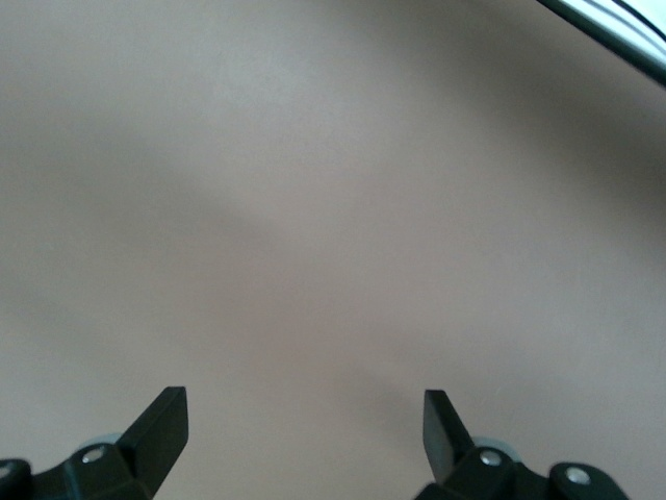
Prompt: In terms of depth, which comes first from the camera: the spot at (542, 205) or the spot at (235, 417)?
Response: The spot at (542, 205)

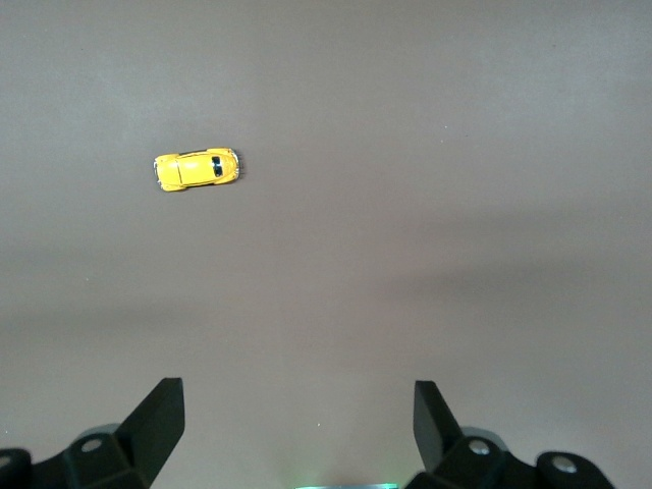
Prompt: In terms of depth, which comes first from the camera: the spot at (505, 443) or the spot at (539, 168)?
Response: The spot at (539, 168)

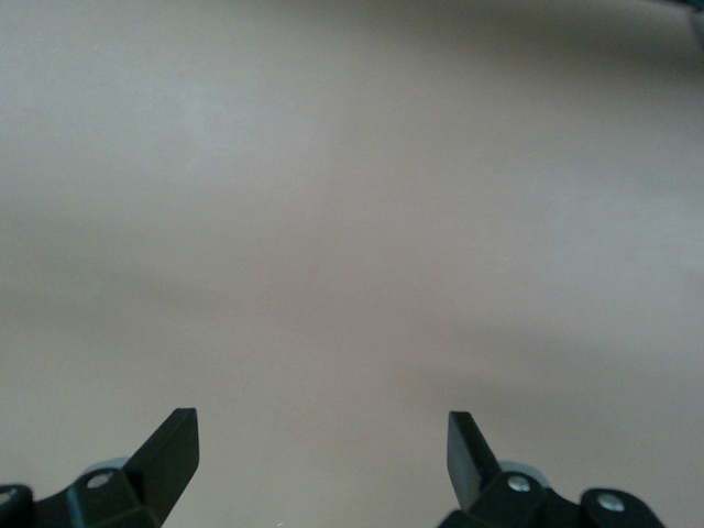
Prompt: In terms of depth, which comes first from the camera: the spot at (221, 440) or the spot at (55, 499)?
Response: The spot at (55, 499)

